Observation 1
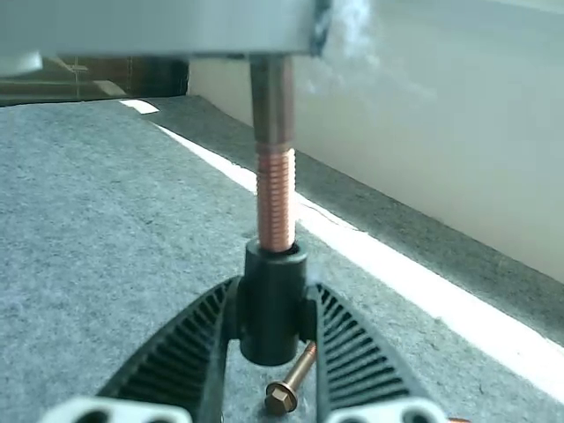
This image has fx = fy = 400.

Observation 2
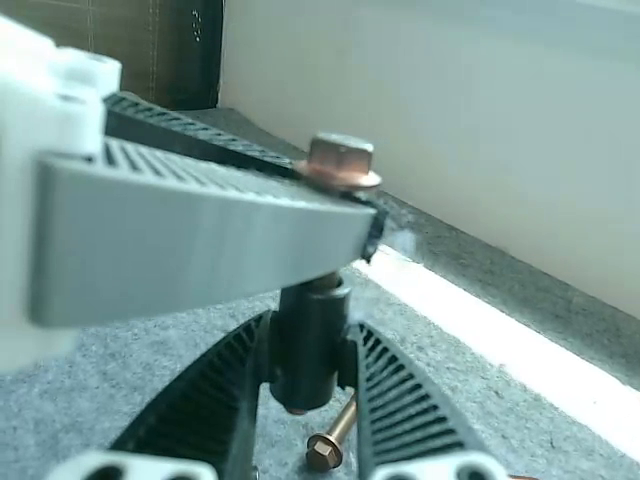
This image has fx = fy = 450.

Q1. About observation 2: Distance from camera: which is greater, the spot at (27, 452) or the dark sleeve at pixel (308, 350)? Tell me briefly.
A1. The spot at (27, 452) is further.

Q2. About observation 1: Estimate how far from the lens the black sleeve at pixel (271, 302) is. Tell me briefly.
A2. About 4.5 inches from the camera.

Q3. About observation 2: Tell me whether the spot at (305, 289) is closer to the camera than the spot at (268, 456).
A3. Yes

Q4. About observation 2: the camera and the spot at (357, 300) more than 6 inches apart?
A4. Yes

